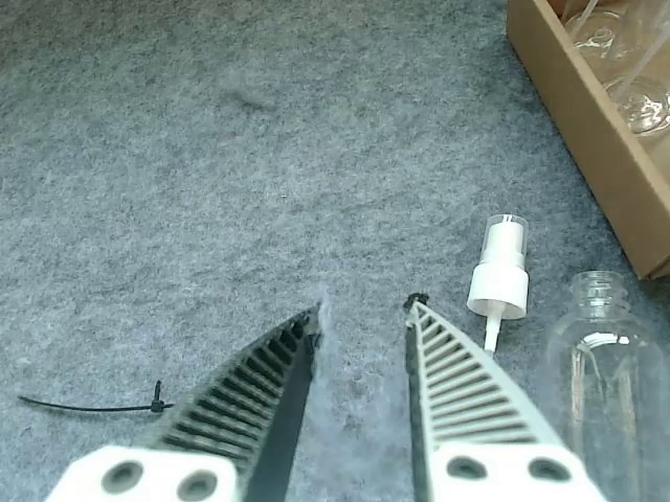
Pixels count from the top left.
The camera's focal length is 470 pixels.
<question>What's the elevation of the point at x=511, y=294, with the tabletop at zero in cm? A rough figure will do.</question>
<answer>approximately 2 cm</answer>
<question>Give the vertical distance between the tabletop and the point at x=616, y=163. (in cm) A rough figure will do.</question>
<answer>approximately 3 cm</answer>
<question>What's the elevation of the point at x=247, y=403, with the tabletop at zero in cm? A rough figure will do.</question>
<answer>approximately 11 cm</answer>
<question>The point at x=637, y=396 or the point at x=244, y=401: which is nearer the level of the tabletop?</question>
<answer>the point at x=637, y=396</answer>
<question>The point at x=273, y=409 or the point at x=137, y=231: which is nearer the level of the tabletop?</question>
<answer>the point at x=137, y=231</answer>
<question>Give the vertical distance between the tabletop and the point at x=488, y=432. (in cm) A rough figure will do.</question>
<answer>approximately 11 cm</answer>
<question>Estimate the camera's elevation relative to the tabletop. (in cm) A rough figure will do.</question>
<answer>approximately 21 cm</answer>
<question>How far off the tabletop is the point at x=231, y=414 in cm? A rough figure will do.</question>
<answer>approximately 11 cm</answer>
